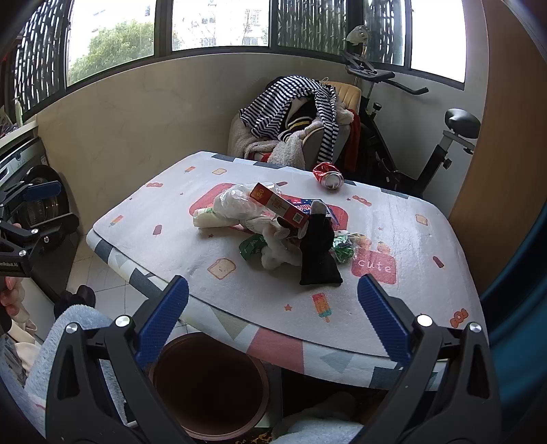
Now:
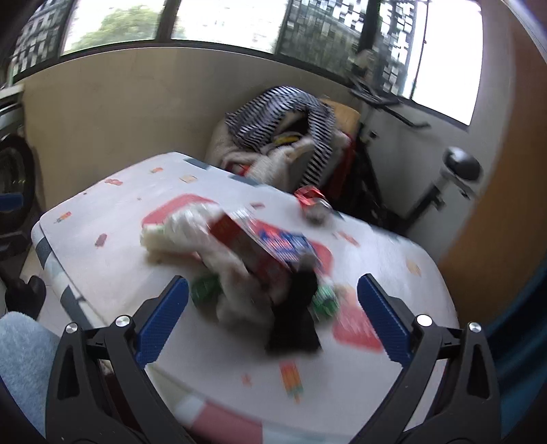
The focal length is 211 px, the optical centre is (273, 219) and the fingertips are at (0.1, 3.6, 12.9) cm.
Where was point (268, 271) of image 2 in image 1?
[293, 218]
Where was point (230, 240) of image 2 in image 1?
[266, 202]
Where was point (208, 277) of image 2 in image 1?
[251, 238]
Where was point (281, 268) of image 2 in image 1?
[301, 214]
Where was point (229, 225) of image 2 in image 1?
[264, 191]
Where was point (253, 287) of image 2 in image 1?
[286, 236]
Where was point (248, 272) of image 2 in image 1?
[280, 225]
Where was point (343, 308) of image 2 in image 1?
[359, 252]
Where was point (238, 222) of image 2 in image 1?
[270, 189]
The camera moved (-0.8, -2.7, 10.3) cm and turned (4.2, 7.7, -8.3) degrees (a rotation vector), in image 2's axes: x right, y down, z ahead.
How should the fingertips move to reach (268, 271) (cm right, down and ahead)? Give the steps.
Same point in image 1: (293, 218)
Lens distortion: small
Without the rotation = (293, 218) rotated by (-4.2, -7.7, 8.3) degrees = (263, 234)
Parallax in y = 234 - 271 = -37 px
Pixels from centre = 234 - 219 = 15 px
Depth = (focal length × move down - pixels from centre × move ahead) / parallax = (211 × (-2.7) - 15 × 10.3) / (-37) = (-569.7 - 154.5) / (-37) = -724.2 / (-37) = 19.6 cm
Right of the camera = (x - centre x) × depth / focal length = (268 - 273) × 19.6 / 211 = -0.5 cm
Down from the camera = (y - centre y) × depth / focal length = (271 - 219) × 19.6 / 211 = 4.8 cm
From the fingertips = (right, down, depth) - fingertips = (-0.5, 4.8, 19.6) - (0.1, 3.6, 12.9) = (-0.6, 1.2, 6.7) cm
Would the fingertips close on that exact spot? no
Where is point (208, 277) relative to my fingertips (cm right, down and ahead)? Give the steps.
Same point in image 1: (251, 238)
Lens distortion: too large to triangulate
Depth by eye ≈ 27.0 cm
Right of the camera ≈ -9.0 cm
Down from the camera ≈ 7.9 cm
From the fingertips = (right, down, depth) - fingertips = (-9.0, 7.9, 27.0) - (0.1, 3.6, 12.9) = (-9.1, 4.3, 14.1) cm
Would the fingertips close on that exact spot? no
